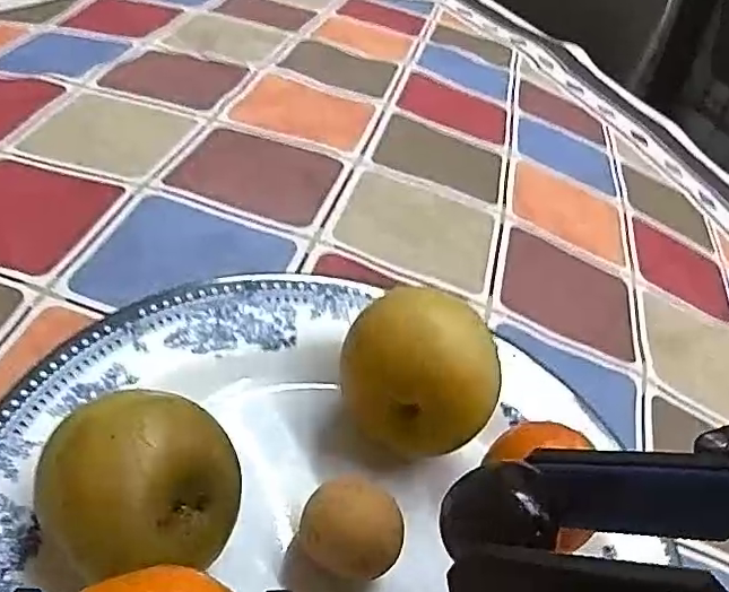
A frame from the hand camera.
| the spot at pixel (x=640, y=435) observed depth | 26.0 cm |
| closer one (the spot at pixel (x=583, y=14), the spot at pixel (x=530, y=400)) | The spot at pixel (x=530, y=400) |
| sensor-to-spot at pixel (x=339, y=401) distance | 21.9 cm |
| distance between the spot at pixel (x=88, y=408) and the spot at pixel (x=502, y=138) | 33.7 cm |
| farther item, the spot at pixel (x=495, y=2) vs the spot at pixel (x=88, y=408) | The spot at pixel (x=495, y=2) |
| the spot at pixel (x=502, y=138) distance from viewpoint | 42.0 cm |
